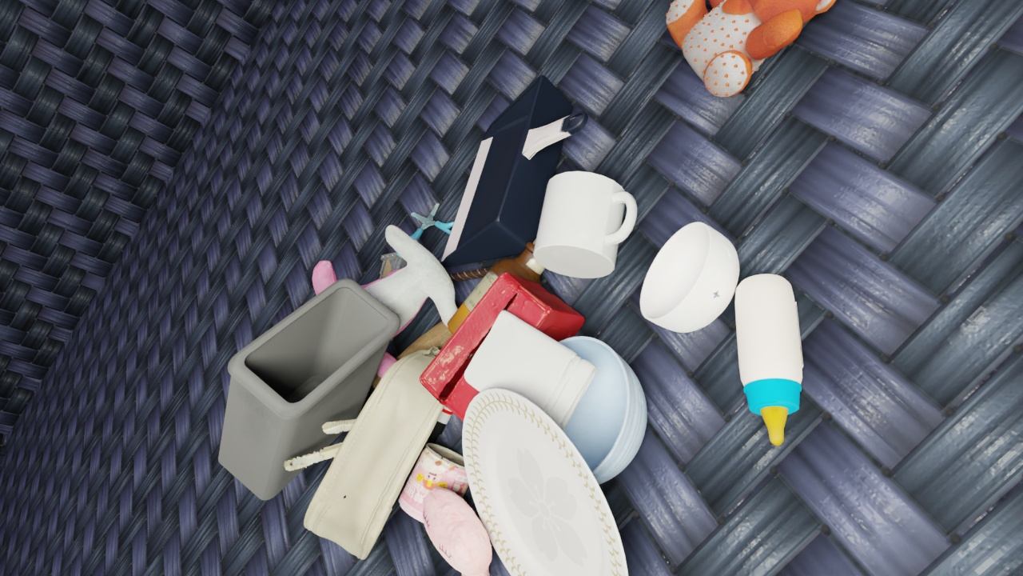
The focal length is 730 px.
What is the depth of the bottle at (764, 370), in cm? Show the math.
Edge pixels: (762, 273), (776, 446)
Physical size ~ 14.7 cm
Apparent size = sqrt((776 - 762)**2 + (446 - 273)**2) = 174 px
Distance = focal length * physical size / apparent size = 730 * 14.7 / 174 = 61.7 cm
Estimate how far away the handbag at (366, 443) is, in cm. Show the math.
Edge pixels: (433, 348), (333, 542)
Physical size ~ 26.3 cm
Apparent size = sqrt((433 - 333)**2 + (542 - 348)**2) = 218 px
Distance = focal length * physical size / apparent size = 730 * 26.3 / 218 = 88.1 cm
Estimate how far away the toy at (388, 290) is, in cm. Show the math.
Edge pixels: (319, 261), (395, 362)
Physical size ~ 17.2 cm
Apparent size = sqrt((395 - 319)**2 + (362 - 261)**2) = 126 px
Distance = focal length * physical size / apparent size = 730 * 17.2 / 126 = 99.7 cm
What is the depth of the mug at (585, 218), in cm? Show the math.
Edge pixels: (585, 171), (585, 278)
Physical size ~ 11.9 cm
Apparent size = 278 - 171 = 107 px
Distance = focal length * physical size / apparent size = 730 * 11.9 / 107 = 81.2 cm
